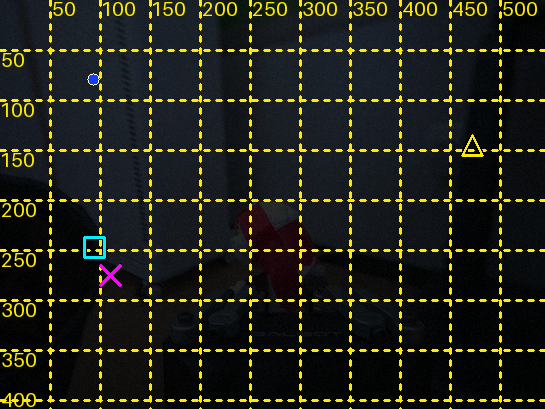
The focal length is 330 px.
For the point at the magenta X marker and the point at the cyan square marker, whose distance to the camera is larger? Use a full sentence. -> Between the point at the cyan square marker and the point at the magenta X marker, the one that lies farther from the camera is the point at the magenta X marker.
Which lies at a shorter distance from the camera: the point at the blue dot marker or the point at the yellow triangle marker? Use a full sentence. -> Comparing the point at the blue dot marker and the point at the yellow triangle marker, the smaller distance from the camera belongs to the point at the yellow triangle marker.
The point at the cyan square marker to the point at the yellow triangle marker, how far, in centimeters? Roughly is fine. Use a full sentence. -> The straight-line distance between the point at the cyan square marker and the point at the yellow triangle marker is 56 centimetres.
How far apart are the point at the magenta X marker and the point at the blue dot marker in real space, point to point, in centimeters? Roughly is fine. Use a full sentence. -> Measured point to point, the point at the magenta X marker and the point at the blue dot marker are 58 centimetres apart.
